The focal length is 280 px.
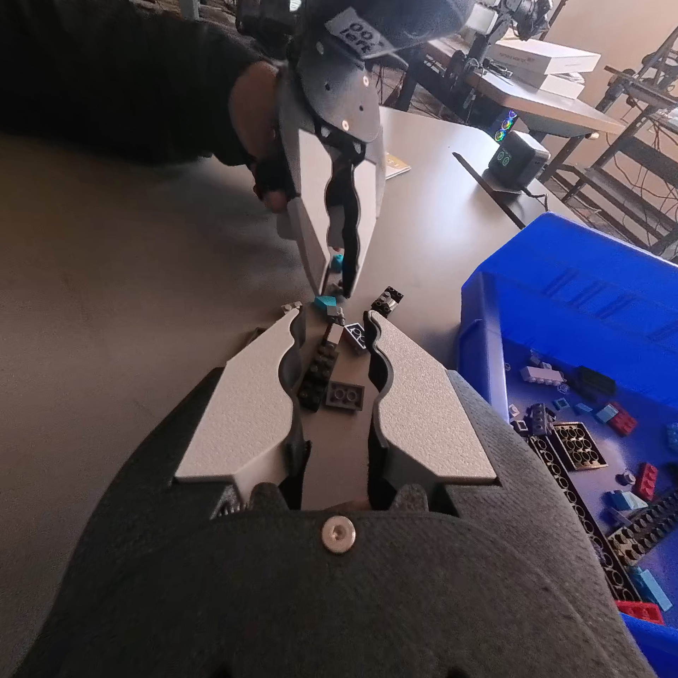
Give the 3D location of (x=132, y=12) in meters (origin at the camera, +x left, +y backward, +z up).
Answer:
(0.157, -0.217, 0.249)

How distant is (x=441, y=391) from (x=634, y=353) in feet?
0.863

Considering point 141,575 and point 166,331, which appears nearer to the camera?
point 141,575

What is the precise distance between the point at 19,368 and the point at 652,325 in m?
0.417

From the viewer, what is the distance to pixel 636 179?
2.542m

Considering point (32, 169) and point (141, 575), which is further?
point (32, 169)

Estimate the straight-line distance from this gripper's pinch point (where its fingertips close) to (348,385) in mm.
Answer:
56

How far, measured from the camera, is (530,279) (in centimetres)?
22.1

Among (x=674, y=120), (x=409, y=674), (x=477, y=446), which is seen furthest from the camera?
(x=674, y=120)

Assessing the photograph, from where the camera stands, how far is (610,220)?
9.548ft

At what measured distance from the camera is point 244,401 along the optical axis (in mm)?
82

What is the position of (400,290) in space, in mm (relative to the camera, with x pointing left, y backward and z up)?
(-57, -265, 45)

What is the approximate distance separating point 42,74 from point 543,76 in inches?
65.36

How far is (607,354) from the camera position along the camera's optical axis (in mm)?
245

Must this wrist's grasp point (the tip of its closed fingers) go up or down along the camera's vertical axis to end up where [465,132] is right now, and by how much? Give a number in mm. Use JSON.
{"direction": "up", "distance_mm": 425}

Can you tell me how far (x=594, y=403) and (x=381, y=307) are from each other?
19.7 cm

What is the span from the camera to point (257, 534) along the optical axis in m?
0.050

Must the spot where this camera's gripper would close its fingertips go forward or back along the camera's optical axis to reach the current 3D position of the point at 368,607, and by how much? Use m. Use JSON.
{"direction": "back", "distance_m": 0.110}

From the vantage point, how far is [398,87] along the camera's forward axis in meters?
2.192

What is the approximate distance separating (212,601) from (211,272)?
0.215m

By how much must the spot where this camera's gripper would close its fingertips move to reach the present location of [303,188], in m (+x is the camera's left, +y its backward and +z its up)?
(0.021, -0.029, 0.081)

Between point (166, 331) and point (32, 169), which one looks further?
point (32, 169)

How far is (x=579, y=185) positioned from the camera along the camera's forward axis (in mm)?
2790

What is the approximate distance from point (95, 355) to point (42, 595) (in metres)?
0.108

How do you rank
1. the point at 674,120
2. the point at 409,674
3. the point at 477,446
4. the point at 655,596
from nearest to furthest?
1. the point at 409,674
2. the point at 477,446
3. the point at 655,596
4. the point at 674,120

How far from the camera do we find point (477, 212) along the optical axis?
0.402 metres

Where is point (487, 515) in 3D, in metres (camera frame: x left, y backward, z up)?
(-0.030, -0.058, -0.036)
